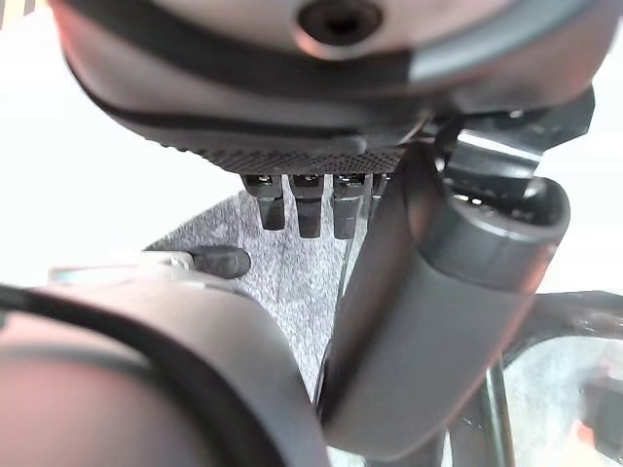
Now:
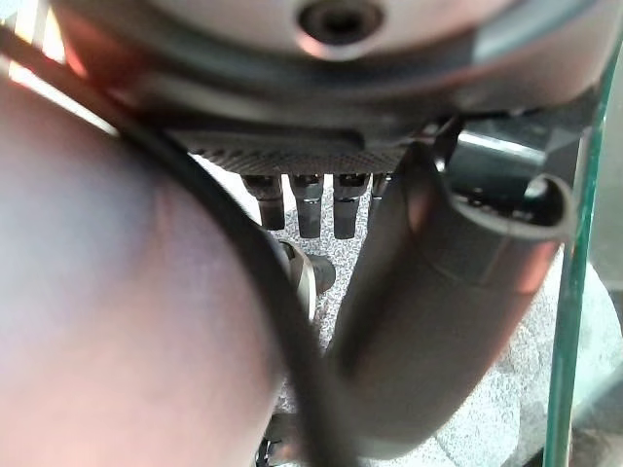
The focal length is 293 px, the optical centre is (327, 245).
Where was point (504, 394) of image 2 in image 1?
hidden
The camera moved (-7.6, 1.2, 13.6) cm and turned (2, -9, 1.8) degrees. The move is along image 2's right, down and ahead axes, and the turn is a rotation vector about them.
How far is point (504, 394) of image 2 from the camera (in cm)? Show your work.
Match in image 1: hidden, so can't triangulate
Depth ≈ 53.4 cm
